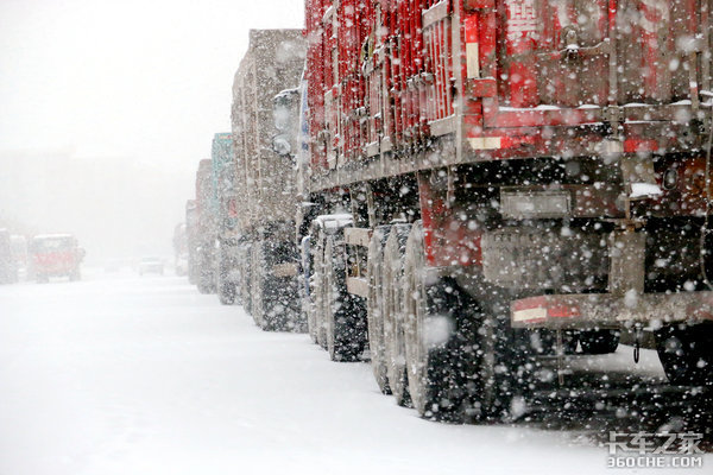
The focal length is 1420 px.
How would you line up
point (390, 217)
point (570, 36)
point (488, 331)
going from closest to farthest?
point (570, 36) < point (488, 331) < point (390, 217)

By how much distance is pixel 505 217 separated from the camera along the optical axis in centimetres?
830

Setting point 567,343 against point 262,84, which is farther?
point 262,84

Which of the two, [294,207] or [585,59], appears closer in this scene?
[585,59]

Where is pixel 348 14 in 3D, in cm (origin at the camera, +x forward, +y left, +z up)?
(1288, 7, 203)

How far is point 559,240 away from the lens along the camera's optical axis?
27.5 ft

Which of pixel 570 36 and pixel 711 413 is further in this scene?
pixel 711 413

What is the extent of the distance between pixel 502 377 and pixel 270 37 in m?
12.0

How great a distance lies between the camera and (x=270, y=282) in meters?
21.3

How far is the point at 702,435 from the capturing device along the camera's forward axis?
9.22 meters

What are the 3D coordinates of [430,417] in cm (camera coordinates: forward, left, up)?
(993, -52, -126)

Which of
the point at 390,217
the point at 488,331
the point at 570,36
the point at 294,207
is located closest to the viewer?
the point at 570,36

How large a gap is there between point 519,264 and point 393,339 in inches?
107

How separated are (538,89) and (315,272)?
351 inches

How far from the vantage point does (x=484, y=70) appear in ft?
26.8

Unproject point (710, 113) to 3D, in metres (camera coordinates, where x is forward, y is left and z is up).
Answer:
(7.95, -1.98, 0.70)

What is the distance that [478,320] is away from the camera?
31.2 feet

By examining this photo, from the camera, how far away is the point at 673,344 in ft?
34.4

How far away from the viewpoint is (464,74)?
26.9 ft

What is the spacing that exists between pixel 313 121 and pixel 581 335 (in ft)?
13.8

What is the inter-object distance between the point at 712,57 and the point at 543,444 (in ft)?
8.58

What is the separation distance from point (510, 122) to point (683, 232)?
126 cm

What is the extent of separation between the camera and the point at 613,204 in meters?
8.29
